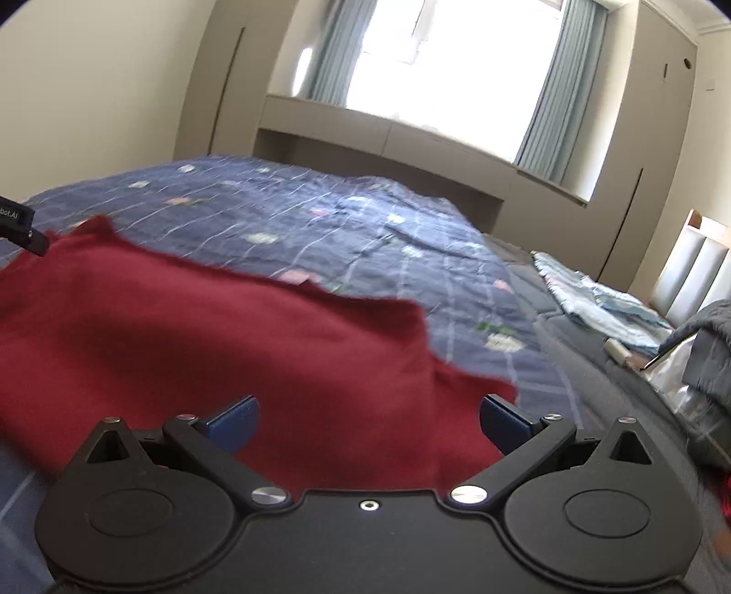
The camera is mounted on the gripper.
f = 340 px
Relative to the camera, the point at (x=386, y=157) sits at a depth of 1593 mm.
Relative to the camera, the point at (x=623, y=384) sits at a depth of 467 mm.
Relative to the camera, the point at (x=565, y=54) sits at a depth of 1470 mm.
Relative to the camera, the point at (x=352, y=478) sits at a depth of 155 mm.
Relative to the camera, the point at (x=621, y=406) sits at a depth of 398 mm.
